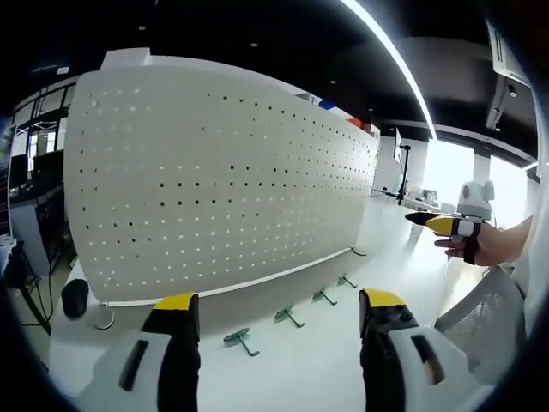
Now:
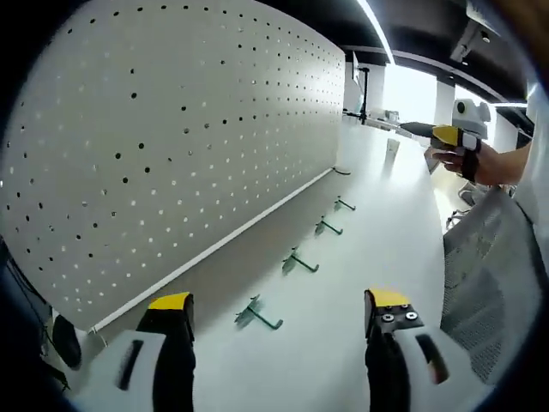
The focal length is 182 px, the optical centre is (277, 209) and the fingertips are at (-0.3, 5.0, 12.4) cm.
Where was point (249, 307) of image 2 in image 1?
[238, 334]
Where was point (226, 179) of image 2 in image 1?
[238, 230]
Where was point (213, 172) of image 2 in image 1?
[229, 221]
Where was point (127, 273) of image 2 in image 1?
[157, 279]
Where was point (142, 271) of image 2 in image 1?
[168, 283]
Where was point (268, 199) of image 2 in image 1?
[276, 259]
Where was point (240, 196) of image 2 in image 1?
[248, 247]
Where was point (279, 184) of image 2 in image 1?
[287, 246]
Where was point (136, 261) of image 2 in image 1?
[168, 275]
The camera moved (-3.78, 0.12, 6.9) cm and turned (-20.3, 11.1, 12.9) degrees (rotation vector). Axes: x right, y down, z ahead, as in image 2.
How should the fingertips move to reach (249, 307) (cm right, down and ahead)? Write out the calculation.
Same point in image 1: (238, 334)
Lens distortion: too large to triangulate
Estimated depth ≈ 18.4 cm
Right of the camera ≈ -3.1 cm
Down from the camera ≈ 11.1 cm
Offset = (right, down, depth) − fingertips = (-3.1, 11.1, 18.4) − (-0.3, 5.0, 12.4) = (-2.8, 6.1, 6.0) cm
Would closing now pinch that exact spot? no
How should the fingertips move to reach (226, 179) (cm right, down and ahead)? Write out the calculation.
Same point in image 1: (238, 230)
Lens distortion: too large to triangulate
Estimated depth ≈ 23.6 cm
Right of the camera ≈ -6.9 cm
Down from the camera ≈ -4.0 cm
Offset = (right, down, depth) − fingertips = (-6.9, -4.0, 23.6) − (-0.3, 5.0, 12.4) = (-6.6, -9.0, 11.2) cm
Would closing now pinch that exact spot? no
